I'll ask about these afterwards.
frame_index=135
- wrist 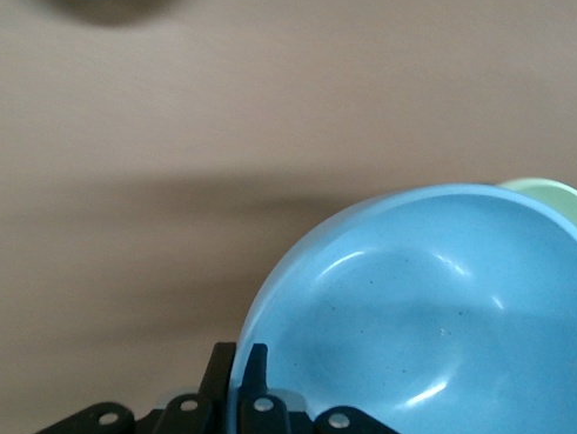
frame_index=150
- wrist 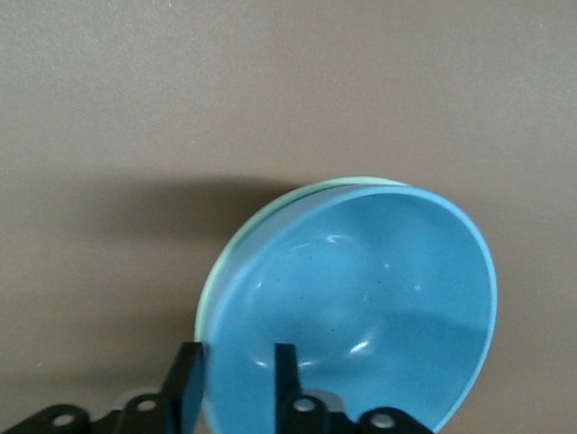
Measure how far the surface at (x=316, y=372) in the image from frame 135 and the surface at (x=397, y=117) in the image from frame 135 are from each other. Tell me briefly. About 0.195 m apart.
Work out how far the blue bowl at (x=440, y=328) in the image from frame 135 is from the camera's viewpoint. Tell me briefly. Its depth is about 0.193 m.
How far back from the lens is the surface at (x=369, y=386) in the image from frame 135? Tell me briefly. About 0.196 m.
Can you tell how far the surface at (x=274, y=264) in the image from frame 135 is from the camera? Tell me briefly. 0.320 m from the camera.
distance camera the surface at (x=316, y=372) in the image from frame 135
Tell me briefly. Somewhere near 0.190 m.
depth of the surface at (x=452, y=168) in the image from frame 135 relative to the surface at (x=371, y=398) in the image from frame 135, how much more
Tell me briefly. Around 0.139 m deeper.
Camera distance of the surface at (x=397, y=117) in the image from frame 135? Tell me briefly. Somewhere near 0.318 m.
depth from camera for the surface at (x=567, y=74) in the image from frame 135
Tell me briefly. About 0.341 m from the camera.
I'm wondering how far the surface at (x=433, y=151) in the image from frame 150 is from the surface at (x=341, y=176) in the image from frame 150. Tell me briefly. Estimated: 0.054 m.
